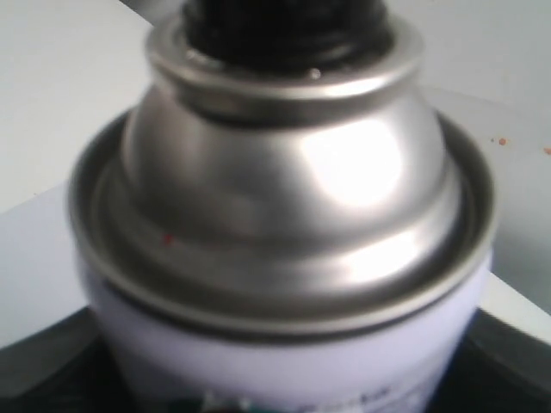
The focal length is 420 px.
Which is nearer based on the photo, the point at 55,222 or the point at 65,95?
the point at 55,222

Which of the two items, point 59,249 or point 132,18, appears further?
point 132,18

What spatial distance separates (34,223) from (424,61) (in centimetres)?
41.3

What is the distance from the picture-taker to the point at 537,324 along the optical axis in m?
0.406

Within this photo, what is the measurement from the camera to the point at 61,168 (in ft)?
1.497

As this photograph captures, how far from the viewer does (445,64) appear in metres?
0.420

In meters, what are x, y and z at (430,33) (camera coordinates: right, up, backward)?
(0.152, 0.153, -0.416)

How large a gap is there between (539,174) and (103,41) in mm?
587

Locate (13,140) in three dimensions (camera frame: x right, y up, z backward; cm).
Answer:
(-28.9, 5.5, -47.3)

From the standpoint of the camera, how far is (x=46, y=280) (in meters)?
0.367

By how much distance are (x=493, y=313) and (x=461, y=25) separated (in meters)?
0.272

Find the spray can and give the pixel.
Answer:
(284, 216)

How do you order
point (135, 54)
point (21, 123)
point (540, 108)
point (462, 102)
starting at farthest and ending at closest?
point (135, 54), point (21, 123), point (462, 102), point (540, 108)

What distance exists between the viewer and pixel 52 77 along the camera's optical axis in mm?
558

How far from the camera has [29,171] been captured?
1.465 feet

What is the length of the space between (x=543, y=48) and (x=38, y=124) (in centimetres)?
51.5

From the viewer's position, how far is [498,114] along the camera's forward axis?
40.9 centimetres

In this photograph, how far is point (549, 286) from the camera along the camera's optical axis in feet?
1.487
